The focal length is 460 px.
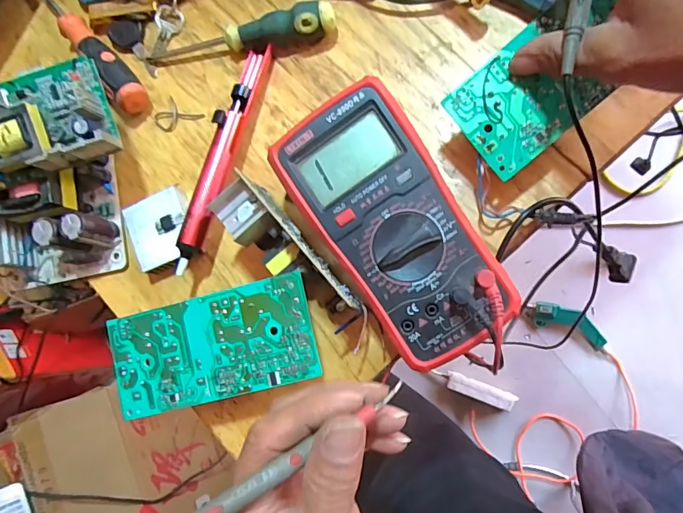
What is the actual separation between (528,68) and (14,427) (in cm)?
69.6

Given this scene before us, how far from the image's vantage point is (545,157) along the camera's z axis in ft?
1.078

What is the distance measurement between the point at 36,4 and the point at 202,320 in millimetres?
328

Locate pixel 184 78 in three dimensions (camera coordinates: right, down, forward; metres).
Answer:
(-0.125, -0.141, 0.405)

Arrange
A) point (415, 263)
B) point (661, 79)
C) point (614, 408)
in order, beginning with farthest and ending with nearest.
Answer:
point (614, 408)
point (415, 263)
point (661, 79)

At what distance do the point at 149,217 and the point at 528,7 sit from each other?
31.6cm

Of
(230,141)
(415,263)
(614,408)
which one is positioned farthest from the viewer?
(614,408)

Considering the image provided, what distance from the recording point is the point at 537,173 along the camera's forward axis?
328 millimetres

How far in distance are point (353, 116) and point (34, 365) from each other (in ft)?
2.469

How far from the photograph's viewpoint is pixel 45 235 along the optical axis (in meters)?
0.367

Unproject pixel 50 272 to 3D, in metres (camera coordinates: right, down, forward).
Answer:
(-0.242, 0.017, 0.411)

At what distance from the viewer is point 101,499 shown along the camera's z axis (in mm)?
631

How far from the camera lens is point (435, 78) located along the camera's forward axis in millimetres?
355

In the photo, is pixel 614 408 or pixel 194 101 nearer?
pixel 194 101

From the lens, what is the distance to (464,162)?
1.121 feet

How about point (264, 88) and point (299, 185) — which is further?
point (264, 88)

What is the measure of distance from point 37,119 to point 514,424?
0.796 m

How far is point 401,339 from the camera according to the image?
0.298m

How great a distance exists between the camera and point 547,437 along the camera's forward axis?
782 millimetres

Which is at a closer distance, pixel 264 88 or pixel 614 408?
pixel 264 88

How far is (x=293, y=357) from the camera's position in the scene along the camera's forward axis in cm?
30.8

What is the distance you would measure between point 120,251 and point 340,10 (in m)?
0.256

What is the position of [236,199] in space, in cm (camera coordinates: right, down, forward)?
(-6.9, -3.6, 32.4)
